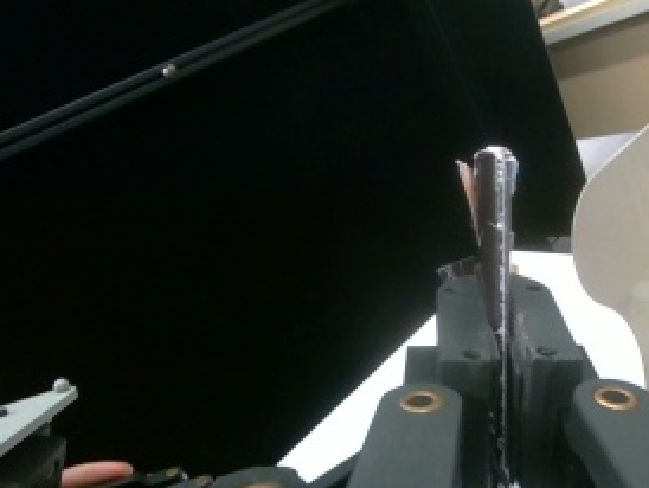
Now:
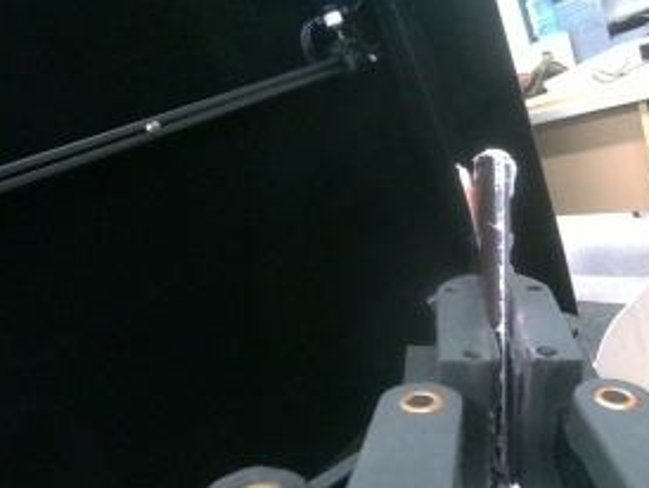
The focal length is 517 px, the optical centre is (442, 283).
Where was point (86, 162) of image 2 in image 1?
[111, 109]
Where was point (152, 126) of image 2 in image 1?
[169, 70]
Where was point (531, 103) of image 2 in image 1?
[546, 21]
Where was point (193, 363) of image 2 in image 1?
[230, 298]
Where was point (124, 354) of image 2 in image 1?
[167, 291]
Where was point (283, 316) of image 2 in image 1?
[310, 250]
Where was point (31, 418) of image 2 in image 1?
[93, 351]
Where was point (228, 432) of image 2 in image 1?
[269, 361]
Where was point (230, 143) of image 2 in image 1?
[245, 82]
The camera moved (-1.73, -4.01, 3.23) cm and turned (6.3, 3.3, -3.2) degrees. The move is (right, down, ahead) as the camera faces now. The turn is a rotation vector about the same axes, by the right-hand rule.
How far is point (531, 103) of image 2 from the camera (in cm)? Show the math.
Same point in image 1: (546, 21)
Lens distortion: small
With the camera's turn undone = (546, 21) rotated by (-6.3, -3.3, 3.2) degrees = (523, 96)
Parallax in x = 523 − 531 = -8 px, too small to triangulate
Depth ≈ 174.7 cm
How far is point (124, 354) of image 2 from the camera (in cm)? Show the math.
Same point in image 1: (167, 291)
Lens distortion: small
With the camera's turn undone = (167, 291) rotated by (-6.3, -3.3, 3.2) degrees = (124, 332)
Parallax in y = 332 − 354 = -22 px
Pixels from centre = 332 − 283 = 49 px
Depth = (focal length × move down − pixels from centre × move ahead) ÷ parallax = (517 × (-4.01) − 49 × 3.23) ÷ (-22) = (-2073.17 − 158.27) ÷ (-22) = -2231.44 ÷ (-22) = 101.4 cm
